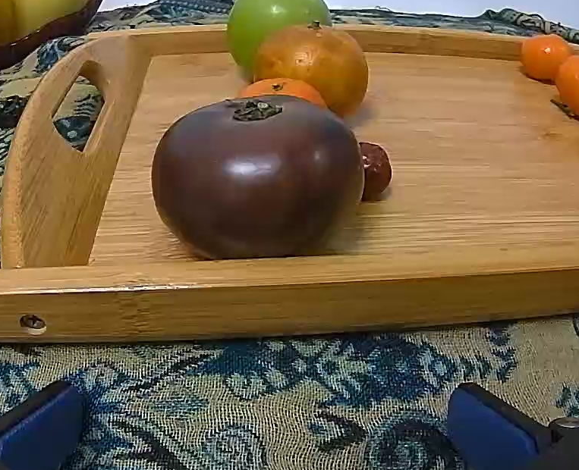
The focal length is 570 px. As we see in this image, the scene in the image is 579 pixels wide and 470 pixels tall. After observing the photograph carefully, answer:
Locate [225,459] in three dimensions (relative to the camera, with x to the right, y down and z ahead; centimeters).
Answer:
(-1.6, 5.9, 14.0)

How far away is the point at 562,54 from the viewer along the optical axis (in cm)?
33.5

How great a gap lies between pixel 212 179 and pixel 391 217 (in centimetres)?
8.4

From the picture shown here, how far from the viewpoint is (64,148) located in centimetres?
21.2

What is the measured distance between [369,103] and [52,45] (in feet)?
0.82

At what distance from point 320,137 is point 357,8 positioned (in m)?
0.51

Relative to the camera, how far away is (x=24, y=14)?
1.298ft

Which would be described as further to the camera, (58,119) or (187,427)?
(58,119)

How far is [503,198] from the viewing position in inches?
8.95

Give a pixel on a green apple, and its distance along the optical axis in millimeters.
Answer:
(275, 10), 281 millimeters

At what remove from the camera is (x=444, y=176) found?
0.785 feet

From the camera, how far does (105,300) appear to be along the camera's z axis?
5.96 inches

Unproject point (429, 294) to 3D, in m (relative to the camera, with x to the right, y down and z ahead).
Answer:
(0.042, 0.018, 0.165)

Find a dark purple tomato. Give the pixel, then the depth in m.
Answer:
(256, 177), 0.153 m

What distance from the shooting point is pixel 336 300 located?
6.38 inches

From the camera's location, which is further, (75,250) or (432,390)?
(75,250)

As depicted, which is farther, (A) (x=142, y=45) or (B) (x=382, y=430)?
(A) (x=142, y=45)

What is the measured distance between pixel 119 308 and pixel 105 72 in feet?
0.58

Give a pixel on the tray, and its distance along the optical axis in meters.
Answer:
(347, 298), 0.162 meters

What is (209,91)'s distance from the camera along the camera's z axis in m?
0.31
